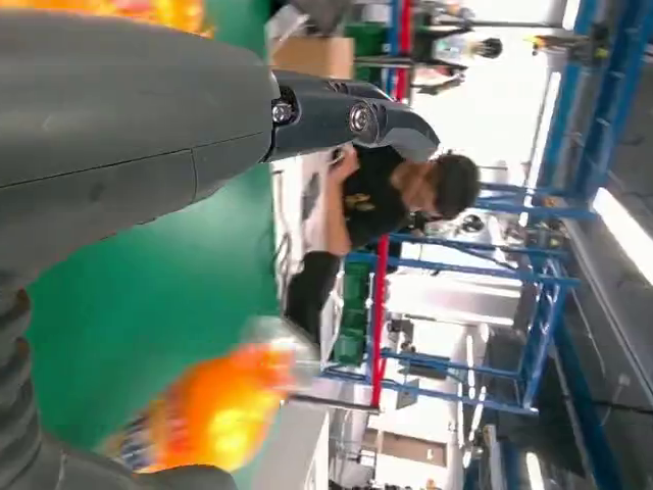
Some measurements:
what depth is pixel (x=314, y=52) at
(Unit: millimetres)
761 millimetres.

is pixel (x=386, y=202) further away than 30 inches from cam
Yes.

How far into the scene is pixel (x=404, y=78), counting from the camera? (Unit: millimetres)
2083 millimetres.

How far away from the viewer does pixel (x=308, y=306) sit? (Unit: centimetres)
101.9 centimetres.

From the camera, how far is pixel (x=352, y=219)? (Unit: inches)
52.4 inches.

